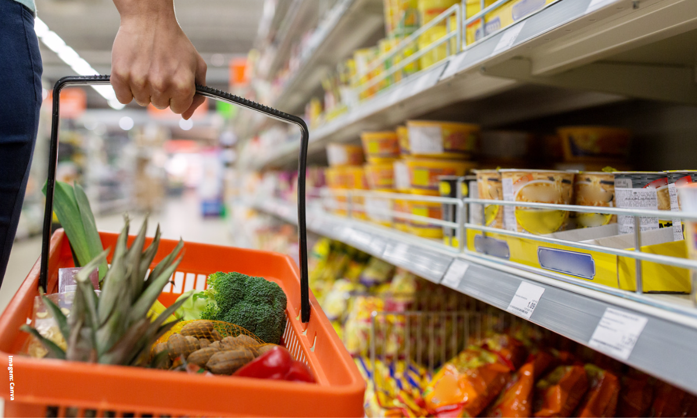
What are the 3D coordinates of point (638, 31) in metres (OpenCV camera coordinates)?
(0.49, -0.30, 0.78)

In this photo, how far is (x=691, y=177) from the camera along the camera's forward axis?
690 mm

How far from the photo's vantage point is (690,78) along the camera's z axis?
3.77ft

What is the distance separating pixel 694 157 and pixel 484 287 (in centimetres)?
81

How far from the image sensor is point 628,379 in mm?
1012

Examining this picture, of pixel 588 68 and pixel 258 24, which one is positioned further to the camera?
pixel 258 24

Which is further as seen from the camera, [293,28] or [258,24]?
[258,24]

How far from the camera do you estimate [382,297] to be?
1.72 m

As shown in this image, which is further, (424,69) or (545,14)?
(424,69)

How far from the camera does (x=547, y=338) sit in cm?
134

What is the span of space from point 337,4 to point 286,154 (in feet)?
4.48

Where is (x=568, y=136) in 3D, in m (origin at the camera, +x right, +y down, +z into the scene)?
(0.60, -0.20, 1.28)

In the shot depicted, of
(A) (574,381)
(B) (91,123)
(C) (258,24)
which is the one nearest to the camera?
(A) (574,381)

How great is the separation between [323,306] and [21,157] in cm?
150

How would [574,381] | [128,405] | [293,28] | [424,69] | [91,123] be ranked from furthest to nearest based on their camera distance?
[91,123] → [293,28] → [424,69] → [574,381] → [128,405]

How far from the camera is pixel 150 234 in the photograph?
5.44 m

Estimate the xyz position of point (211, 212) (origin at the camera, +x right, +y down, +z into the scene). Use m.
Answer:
(-3.56, 0.10, 12.10)

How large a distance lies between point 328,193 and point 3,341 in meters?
1.70

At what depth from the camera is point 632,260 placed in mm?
677

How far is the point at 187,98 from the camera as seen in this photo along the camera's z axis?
0.78 m

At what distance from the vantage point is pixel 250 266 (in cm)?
113

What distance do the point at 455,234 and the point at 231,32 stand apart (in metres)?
11.8

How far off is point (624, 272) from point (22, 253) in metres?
6.42
